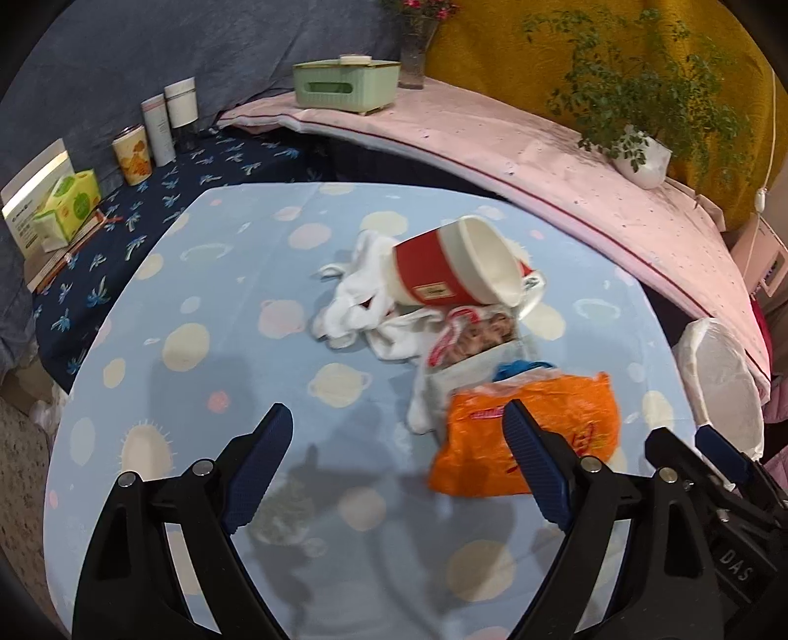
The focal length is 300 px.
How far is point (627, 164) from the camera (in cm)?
49.2
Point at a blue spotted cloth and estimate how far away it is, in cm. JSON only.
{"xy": [294, 156], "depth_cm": 52.8}
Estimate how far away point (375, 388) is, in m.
0.211
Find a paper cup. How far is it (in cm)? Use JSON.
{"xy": [458, 263], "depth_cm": 17.2}
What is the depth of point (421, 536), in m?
0.151
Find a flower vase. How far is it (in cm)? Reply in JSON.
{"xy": [409, 80], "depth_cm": 77.4}
